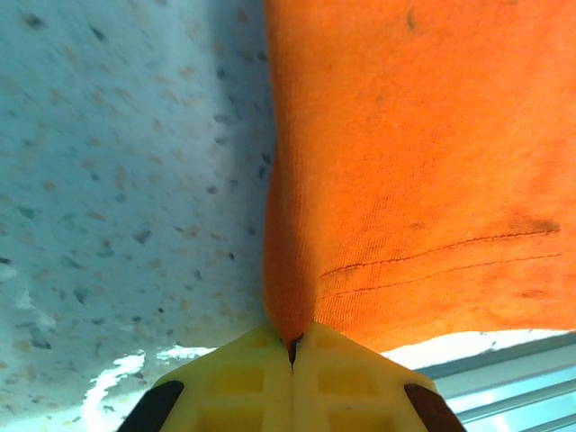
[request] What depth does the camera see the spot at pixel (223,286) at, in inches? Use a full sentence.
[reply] The camera sees the spot at pixel (223,286) at a depth of 3.3 inches.
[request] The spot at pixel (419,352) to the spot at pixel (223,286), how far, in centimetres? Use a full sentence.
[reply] Measured point to point, the spot at pixel (419,352) and the spot at pixel (223,286) are 7.5 centimetres apart.
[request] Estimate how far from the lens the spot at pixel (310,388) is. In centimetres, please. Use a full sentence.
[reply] The spot at pixel (310,388) appears at a camera distance of 6.1 centimetres.
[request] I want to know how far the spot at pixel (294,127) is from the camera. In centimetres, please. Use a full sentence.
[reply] The z-distance from the camera to the spot at pixel (294,127) is 7.2 centimetres.
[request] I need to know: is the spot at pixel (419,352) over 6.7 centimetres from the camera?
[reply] yes
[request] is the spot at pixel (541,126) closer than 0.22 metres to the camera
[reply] yes
